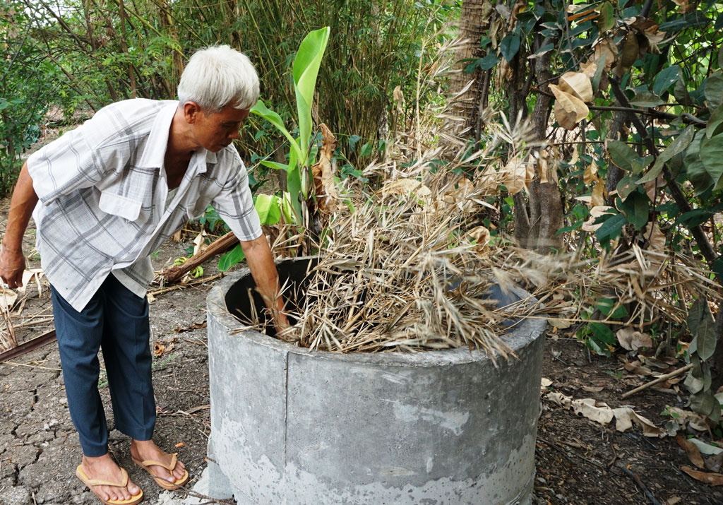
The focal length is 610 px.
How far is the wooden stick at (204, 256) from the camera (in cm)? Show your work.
Edges: (163, 281), (237, 237)
Physical size ≈ 43.4 cm
Size in pixels = √((237 − 163)² + (281 − 237)²) = 86 px
Distance = focal length × physical size / size in pixels = 610 × 43.4 / 86 = 307.8 cm
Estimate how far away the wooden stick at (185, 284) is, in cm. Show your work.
Edges: (148, 294), (223, 276)
Physical size ≈ 40.5 cm
Size in pixels = √((223 − 148)² + (294 − 276)²) = 77 px
Distance = focal length × physical size / size in pixels = 610 × 40.5 / 77 = 320.8 cm
